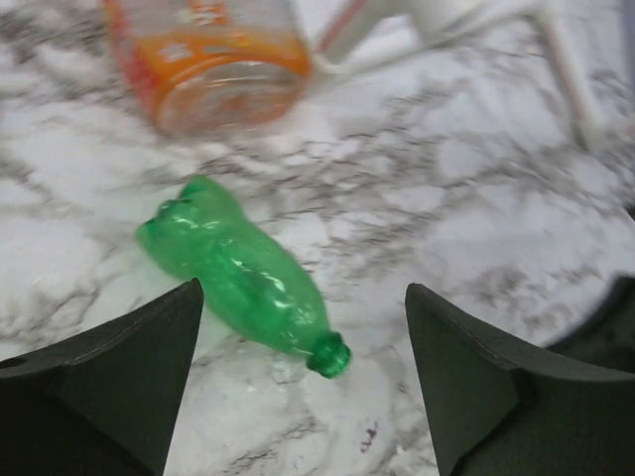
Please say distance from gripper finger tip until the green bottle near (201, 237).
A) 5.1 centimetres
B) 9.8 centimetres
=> B
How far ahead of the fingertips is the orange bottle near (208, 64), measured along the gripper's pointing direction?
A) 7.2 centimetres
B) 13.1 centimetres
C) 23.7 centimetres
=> B
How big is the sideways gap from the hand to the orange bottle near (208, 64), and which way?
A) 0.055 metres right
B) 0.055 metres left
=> B
